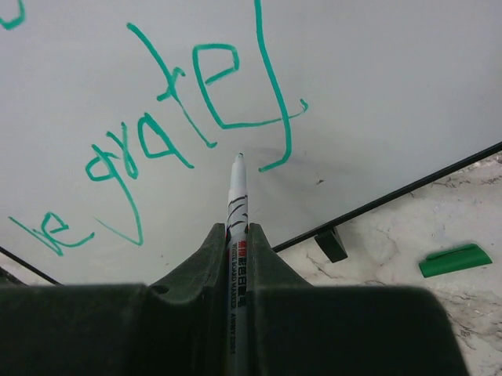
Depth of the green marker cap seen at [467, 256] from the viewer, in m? That's 0.205 meters.
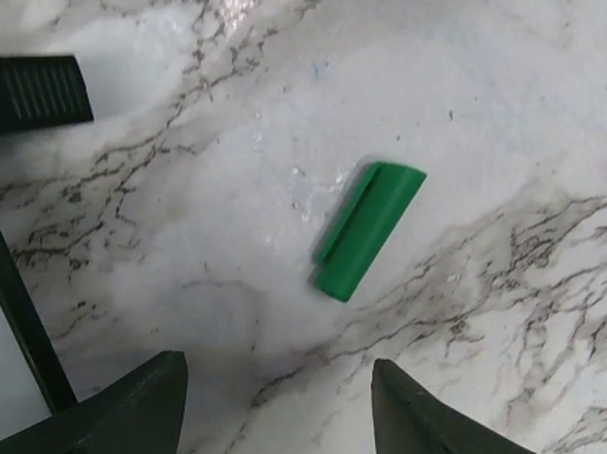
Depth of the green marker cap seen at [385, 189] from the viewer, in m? That's 0.148 meters.
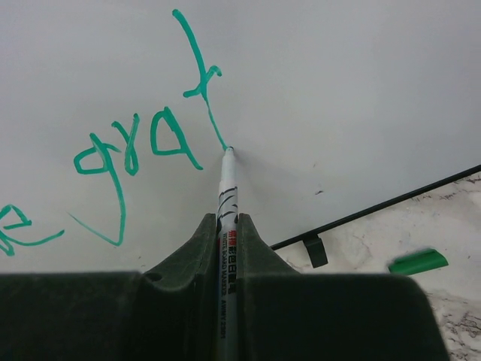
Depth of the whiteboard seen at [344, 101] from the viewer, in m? That's 0.171 meters.
